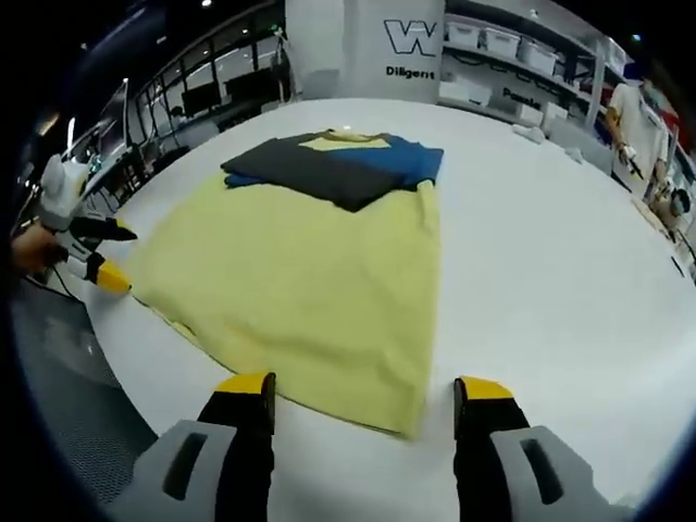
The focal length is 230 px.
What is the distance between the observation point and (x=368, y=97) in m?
2.044

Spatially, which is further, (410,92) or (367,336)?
(410,92)

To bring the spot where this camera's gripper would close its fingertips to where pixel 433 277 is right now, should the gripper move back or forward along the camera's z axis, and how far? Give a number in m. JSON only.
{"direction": "forward", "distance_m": 0.033}

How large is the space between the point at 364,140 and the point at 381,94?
2409 mm

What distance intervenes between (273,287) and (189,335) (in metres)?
0.079

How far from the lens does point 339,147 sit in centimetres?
33.5

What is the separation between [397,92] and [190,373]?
2785 mm

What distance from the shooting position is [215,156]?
409mm

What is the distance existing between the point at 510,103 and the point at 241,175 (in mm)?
2773

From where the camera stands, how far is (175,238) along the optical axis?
208mm

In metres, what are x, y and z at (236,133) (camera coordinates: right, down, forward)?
(-0.389, -0.440, 0.552)

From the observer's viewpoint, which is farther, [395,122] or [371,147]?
[395,122]

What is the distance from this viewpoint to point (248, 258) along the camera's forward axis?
0.592ft

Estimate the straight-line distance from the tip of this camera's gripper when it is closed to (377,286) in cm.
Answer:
5.5

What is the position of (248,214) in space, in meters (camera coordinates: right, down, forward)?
(-0.121, -0.062, 0.223)

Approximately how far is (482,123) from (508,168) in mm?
461

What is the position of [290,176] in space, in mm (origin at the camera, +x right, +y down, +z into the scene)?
(-88, -122, 267)

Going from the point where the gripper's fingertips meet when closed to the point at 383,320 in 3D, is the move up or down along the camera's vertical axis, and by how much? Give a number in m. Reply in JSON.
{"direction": "up", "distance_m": 0.025}

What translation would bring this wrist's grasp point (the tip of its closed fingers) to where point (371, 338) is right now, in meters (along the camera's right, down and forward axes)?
(-0.004, -0.016, 0.005)

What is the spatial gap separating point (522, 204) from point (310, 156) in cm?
31.1

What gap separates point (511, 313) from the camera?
13.9cm

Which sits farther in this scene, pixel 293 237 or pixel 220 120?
pixel 220 120

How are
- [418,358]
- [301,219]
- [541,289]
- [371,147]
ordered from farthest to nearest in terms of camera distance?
[371,147]
[301,219]
[541,289]
[418,358]

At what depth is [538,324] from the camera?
0.131 metres

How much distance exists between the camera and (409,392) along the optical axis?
0.108m

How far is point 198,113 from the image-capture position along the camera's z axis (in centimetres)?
169.9

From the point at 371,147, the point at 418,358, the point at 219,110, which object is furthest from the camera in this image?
the point at 219,110
